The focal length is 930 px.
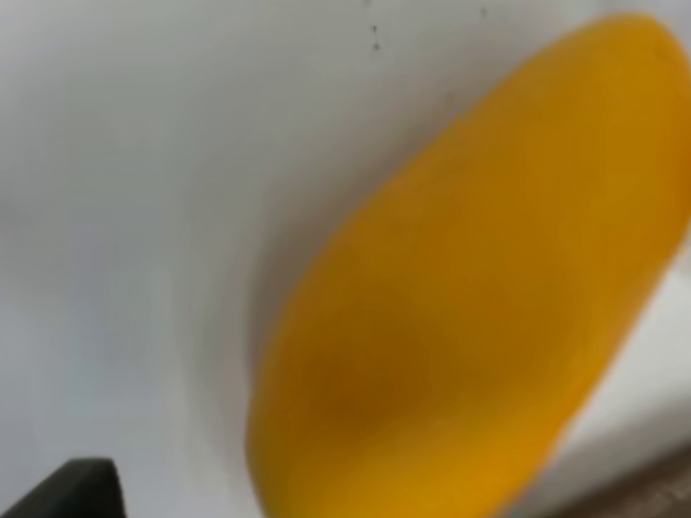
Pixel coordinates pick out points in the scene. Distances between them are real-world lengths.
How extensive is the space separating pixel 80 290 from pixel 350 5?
0.283 feet

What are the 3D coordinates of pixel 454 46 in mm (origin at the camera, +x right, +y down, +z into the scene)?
(26, -50, 224)

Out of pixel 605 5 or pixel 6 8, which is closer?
pixel 6 8

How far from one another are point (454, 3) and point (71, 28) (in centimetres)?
8.8

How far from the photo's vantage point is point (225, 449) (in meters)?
0.209

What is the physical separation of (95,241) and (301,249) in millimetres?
44

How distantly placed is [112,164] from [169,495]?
0.073 meters

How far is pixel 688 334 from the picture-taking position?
0.850 ft

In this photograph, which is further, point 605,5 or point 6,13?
point 605,5

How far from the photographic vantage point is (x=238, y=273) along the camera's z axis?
0.207m

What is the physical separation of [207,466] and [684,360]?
0.137m

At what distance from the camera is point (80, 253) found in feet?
0.635

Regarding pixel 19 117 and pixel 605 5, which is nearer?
pixel 19 117

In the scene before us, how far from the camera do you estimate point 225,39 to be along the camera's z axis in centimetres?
20.3

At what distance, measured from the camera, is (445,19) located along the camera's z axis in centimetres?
22.2

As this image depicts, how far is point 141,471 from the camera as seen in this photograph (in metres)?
0.202

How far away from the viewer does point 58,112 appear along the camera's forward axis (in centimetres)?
19.0

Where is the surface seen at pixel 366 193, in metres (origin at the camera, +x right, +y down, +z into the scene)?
(0.005, -0.015, 0.215)

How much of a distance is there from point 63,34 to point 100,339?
0.203ft

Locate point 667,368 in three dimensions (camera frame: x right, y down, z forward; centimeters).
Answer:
(8.9, 3.0, 25.7)

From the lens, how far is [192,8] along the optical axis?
0.199 meters
